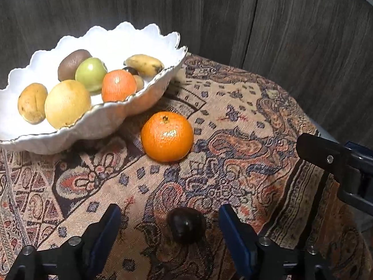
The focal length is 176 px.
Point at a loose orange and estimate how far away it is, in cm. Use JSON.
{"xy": [167, 136], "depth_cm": 14.2}
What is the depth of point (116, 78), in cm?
16.9
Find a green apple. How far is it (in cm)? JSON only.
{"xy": [91, 74], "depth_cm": 18.2}
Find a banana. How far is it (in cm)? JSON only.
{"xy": [144, 64], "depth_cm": 19.7}
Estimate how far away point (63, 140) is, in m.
0.124
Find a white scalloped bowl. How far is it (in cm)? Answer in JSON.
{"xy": [103, 125], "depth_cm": 13.1}
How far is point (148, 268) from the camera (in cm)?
11.2
